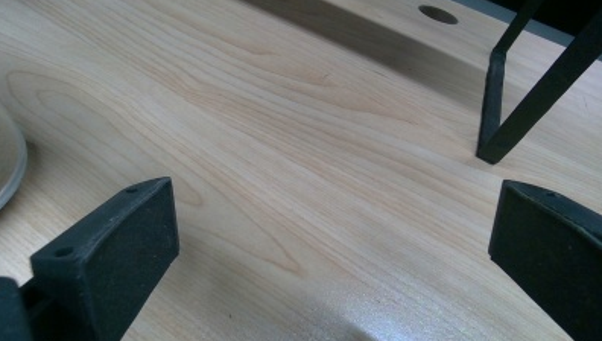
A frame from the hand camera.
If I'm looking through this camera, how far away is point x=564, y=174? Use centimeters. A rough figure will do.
about 25 cm

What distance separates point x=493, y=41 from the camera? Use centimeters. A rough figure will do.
about 41 cm

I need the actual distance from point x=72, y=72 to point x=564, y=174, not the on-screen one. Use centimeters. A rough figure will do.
about 36 cm

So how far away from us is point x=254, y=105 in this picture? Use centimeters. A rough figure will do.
about 23 cm

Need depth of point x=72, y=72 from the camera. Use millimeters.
about 215 mm

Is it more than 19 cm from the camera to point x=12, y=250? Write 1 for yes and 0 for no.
0

